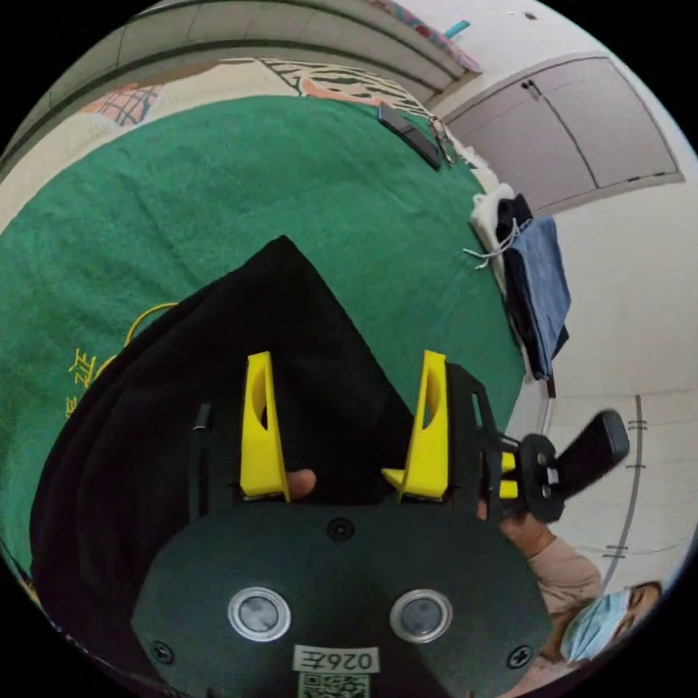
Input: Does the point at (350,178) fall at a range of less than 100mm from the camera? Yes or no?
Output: no
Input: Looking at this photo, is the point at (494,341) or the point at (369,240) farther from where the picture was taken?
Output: the point at (494,341)
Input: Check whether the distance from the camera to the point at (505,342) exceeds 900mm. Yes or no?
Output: no
